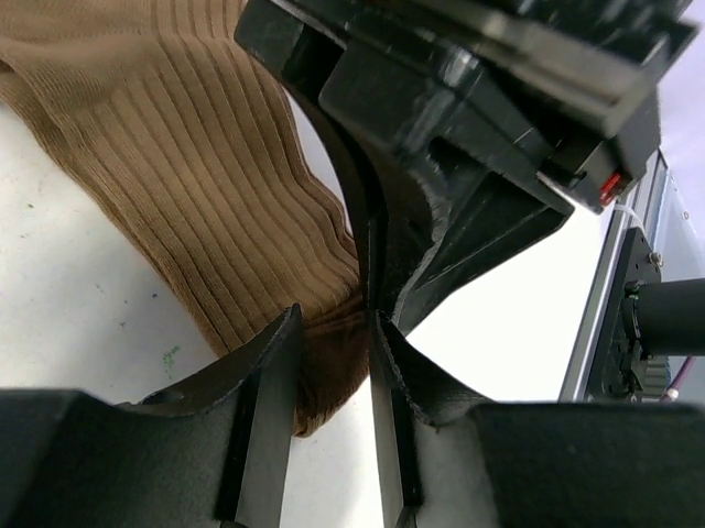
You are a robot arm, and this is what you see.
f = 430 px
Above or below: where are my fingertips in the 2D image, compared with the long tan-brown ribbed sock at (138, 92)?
below

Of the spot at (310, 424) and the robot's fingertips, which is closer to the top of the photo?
the robot's fingertips

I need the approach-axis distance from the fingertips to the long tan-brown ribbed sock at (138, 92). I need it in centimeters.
5.6

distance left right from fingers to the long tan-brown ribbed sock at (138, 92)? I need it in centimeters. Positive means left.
+6.7

